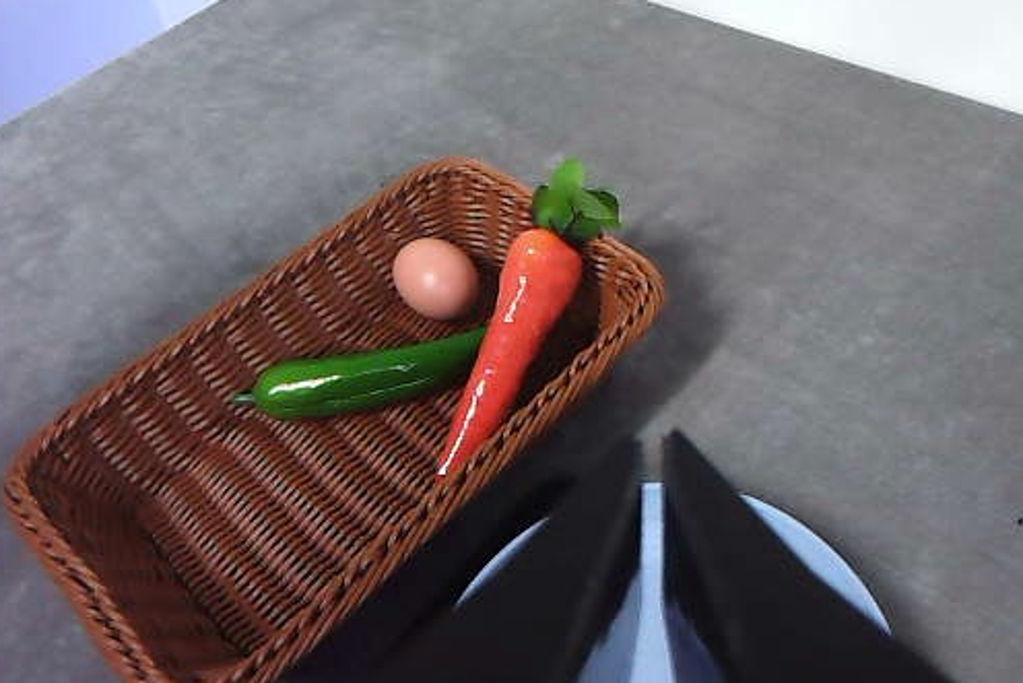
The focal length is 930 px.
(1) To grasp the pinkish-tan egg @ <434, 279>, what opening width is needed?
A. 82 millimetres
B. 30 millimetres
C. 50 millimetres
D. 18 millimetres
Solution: C. 50 millimetres
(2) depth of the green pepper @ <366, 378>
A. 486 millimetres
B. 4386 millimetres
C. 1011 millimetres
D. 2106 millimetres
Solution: A. 486 millimetres
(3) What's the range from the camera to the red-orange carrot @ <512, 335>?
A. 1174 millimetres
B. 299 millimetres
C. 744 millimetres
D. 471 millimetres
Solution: D. 471 millimetres
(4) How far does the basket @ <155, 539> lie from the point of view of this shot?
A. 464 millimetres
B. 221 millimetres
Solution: A. 464 millimetres
